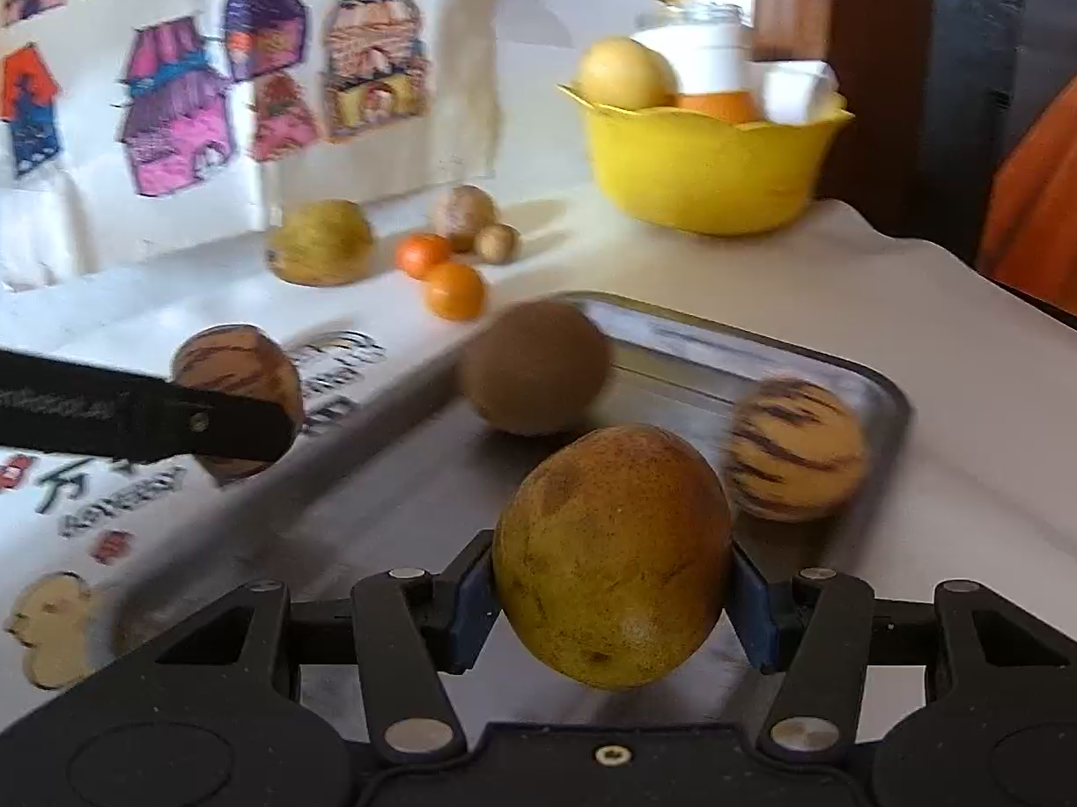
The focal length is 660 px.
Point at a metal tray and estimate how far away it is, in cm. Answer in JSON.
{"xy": [402, 486], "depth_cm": 25.2}
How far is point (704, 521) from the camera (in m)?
0.119
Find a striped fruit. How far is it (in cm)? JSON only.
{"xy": [793, 462], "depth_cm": 20.9}
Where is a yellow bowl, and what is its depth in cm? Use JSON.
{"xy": [676, 168], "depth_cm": 42.0}
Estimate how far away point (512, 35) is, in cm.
46.3
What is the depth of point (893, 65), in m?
0.567
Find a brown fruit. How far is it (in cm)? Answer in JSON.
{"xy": [534, 370], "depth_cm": 26.1}
